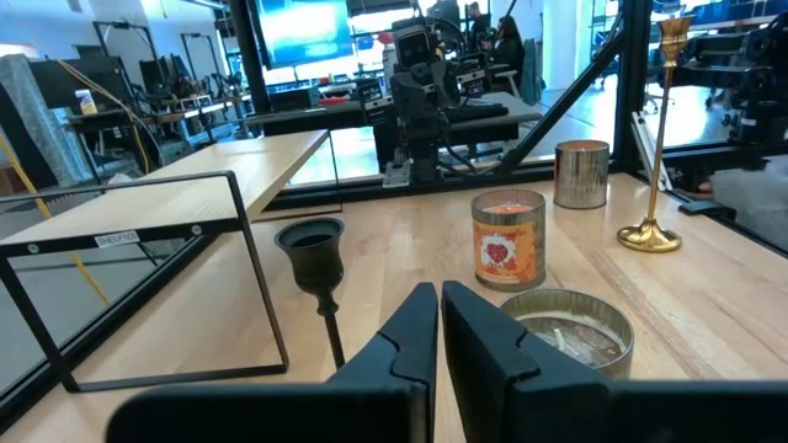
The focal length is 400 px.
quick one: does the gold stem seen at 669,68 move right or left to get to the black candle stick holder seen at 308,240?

left

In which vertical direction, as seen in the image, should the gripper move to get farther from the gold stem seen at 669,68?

down

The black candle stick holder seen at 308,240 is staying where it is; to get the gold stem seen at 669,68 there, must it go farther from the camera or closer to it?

closer

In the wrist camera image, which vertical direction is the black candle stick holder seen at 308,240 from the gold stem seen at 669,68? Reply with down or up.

down

